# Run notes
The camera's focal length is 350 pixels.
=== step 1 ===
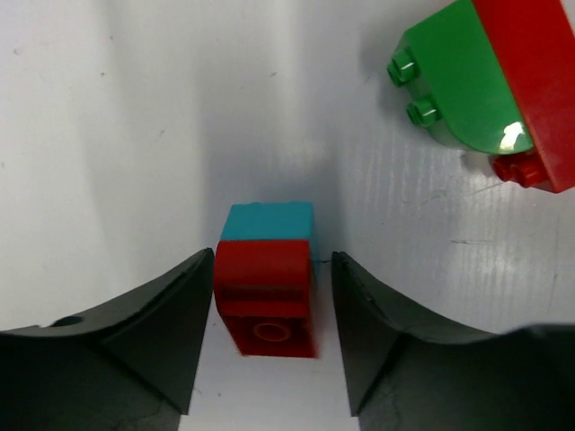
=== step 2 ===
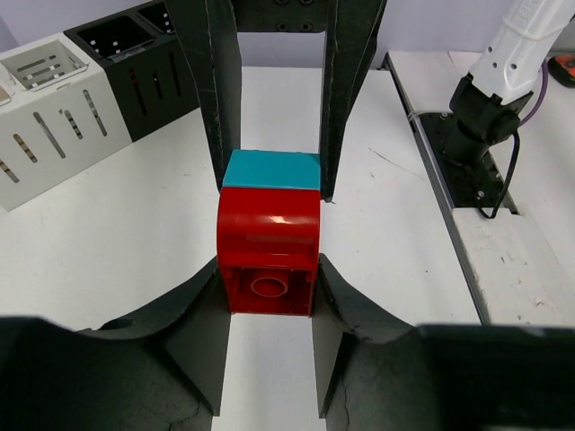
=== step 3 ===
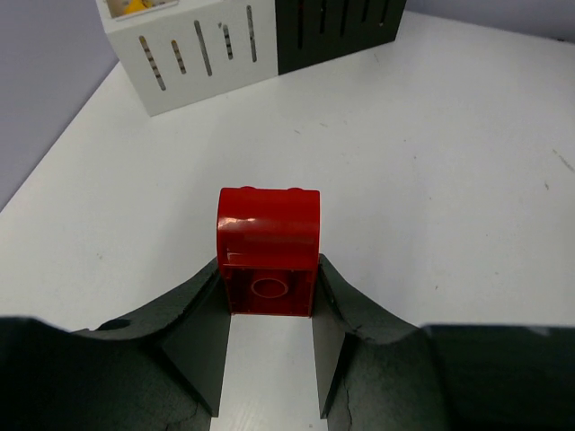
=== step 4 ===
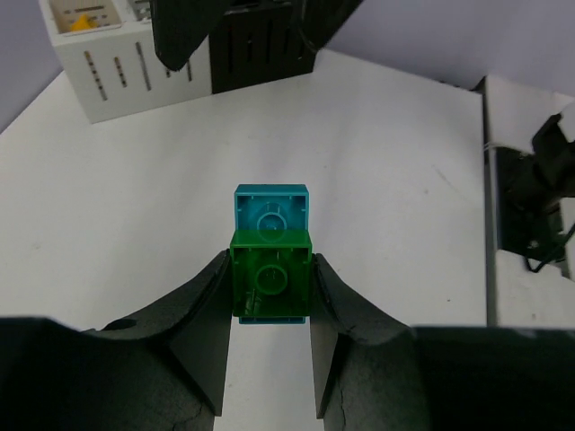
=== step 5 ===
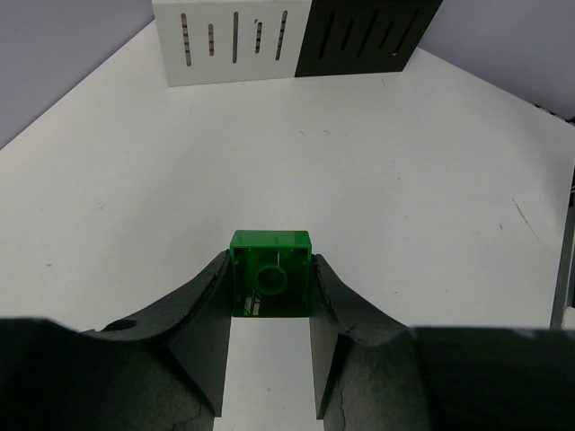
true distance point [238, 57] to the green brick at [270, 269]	0.42 meters.
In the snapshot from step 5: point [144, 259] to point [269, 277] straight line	0.30 meters.
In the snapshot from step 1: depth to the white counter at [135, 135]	0.15 meters.
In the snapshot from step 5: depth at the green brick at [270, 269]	0.14 meters.
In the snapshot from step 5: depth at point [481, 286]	0.45 meters.
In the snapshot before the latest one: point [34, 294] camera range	0.39 meters.
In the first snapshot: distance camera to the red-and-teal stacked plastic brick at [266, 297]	0.12 meters.
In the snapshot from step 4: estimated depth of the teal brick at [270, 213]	0.15 meters.
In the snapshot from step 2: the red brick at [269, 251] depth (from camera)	0.11 meters.
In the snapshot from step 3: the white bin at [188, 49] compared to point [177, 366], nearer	Point [177, 366].
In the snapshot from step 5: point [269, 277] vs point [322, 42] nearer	Point [269, 277].
